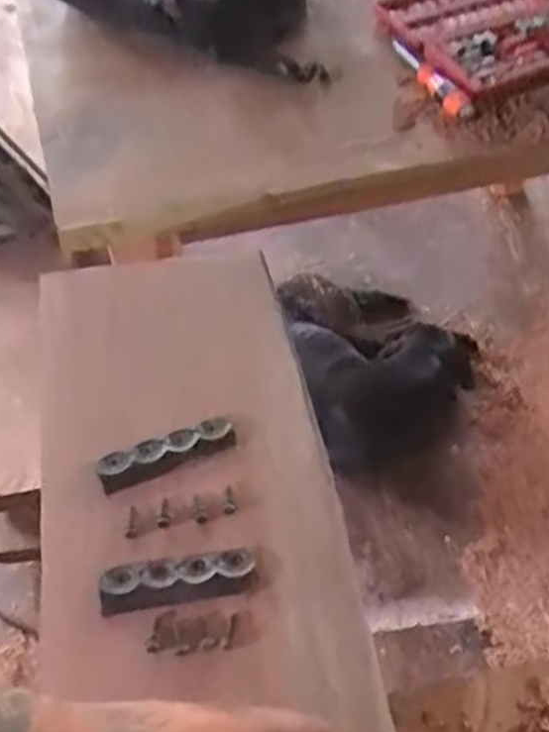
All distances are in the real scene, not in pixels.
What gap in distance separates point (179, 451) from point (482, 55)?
0.819 metres

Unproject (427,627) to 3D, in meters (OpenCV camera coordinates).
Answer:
(0.287, 0.491, 1.447)

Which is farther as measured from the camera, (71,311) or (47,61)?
(47,61)

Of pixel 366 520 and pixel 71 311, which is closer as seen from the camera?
pixel 71 311

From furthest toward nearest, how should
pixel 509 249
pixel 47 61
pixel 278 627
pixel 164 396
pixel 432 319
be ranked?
pixel 509 249 > pixel 432 319 > pixel 47 61 > pixel 164 396 > pixel 278 627

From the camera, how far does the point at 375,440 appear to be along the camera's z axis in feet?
5.369

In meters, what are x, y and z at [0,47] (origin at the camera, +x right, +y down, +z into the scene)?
(-0.748, -0.871, 2.225)

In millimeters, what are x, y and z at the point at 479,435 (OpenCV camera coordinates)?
(449, 152, 1705)

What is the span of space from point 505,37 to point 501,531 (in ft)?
3.020

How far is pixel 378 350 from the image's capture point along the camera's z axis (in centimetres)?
167.8

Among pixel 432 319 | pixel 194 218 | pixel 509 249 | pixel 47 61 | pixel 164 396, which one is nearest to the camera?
pixel 164 396

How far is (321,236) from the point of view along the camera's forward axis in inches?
84.57

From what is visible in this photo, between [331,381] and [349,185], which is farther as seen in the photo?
[331,381]

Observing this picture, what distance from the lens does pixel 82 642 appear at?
0.530 m

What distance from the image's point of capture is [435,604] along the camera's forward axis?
1472 mm

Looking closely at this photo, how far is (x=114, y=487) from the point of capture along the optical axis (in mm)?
601

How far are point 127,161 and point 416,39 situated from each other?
1.606ft

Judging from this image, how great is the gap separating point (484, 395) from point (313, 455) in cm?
123.0

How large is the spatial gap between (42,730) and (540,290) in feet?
6.413

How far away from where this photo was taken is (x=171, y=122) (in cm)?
111.0

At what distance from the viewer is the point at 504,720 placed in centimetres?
58.0

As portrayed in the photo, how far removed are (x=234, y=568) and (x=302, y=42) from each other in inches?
34.66

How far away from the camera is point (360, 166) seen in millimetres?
1010
